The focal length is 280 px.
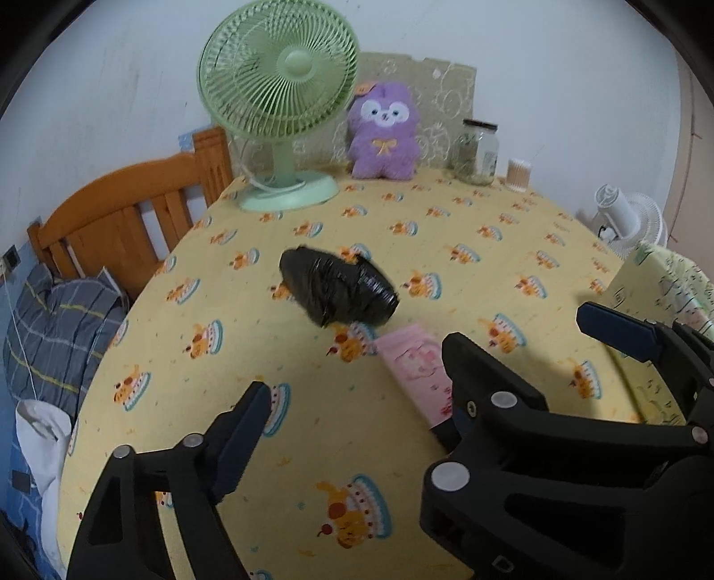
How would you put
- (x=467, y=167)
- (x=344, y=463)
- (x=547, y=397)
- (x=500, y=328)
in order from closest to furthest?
(x=344, y=463)
(x=547, y=397)
(x=500, y=328)
(x=467, y=167)

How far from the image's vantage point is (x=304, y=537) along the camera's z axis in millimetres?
98

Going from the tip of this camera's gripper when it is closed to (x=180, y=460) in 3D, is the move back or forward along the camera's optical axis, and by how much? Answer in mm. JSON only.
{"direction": "back", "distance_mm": 71}

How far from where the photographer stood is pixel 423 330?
191 millimetres

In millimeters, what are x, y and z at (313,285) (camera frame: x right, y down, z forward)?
(-32, -18, 189)

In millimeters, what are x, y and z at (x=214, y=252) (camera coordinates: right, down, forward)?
(-175, -72, 292)

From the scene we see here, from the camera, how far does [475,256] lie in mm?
277

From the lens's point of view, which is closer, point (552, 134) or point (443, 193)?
point (443, 193)

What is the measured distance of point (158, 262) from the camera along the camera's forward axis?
63.8 centimetres

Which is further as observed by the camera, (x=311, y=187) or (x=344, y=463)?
(x=311, y=187)

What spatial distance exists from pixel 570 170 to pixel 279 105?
795mm

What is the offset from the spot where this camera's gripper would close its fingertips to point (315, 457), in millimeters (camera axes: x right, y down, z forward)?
(-24, 43, 2)

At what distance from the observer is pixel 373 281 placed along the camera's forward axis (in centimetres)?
17.1

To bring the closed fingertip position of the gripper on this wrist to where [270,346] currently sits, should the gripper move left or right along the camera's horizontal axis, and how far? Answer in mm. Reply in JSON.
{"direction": "left", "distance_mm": 64}

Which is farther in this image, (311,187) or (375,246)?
(311,187)

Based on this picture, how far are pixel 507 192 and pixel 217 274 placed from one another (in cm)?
55.1

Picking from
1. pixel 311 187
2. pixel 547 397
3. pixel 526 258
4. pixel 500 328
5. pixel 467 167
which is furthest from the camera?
pixel 467 167

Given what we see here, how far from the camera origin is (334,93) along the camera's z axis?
28.2 centimetres

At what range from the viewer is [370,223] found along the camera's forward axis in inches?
13.15

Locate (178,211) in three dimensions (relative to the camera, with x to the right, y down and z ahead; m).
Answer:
(-0.451, -0.250, 0.541)

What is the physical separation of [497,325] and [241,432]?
195mm

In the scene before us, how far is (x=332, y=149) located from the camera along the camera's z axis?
530mm

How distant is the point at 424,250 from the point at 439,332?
11.9 cm

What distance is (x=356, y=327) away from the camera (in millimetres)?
202

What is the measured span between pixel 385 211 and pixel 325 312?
23.1 centimetres

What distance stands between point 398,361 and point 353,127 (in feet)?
1.588

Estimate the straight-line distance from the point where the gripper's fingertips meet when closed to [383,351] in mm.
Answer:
49
